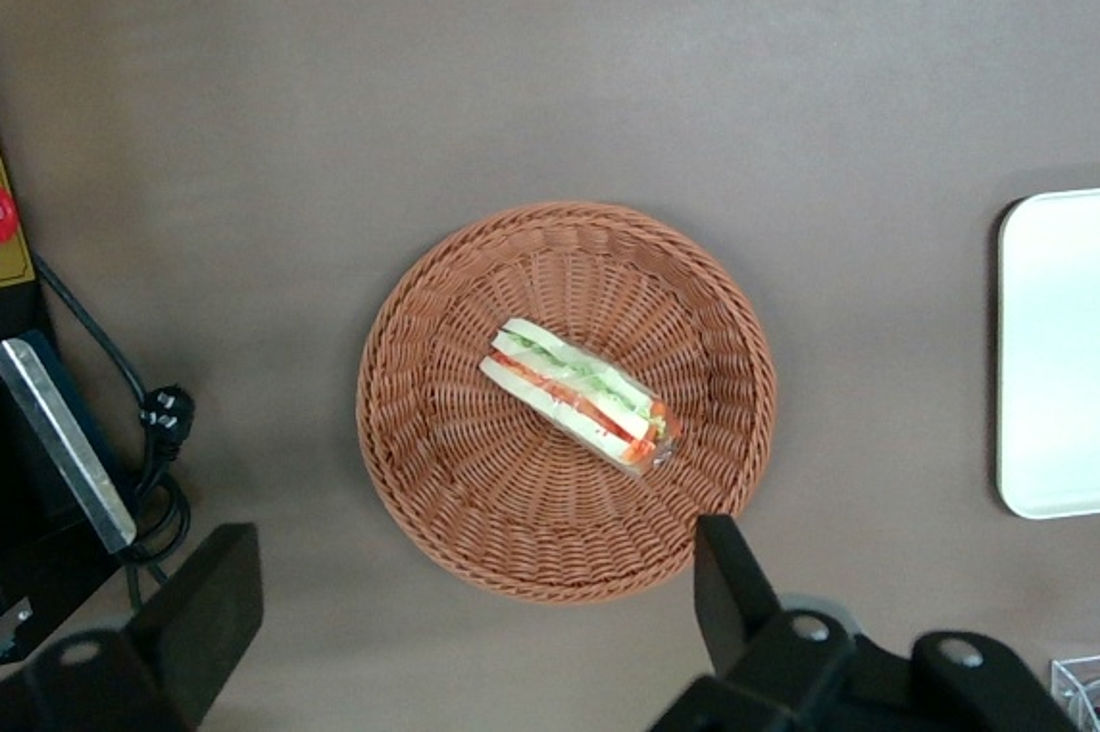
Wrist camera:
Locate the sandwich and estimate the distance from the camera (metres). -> (581, 394), 0.472 metres
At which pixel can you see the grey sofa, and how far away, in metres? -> no grey sofa in this image
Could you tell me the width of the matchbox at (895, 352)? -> matchbox not visible
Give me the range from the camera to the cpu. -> not in the image
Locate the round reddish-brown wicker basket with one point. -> (435, 463)
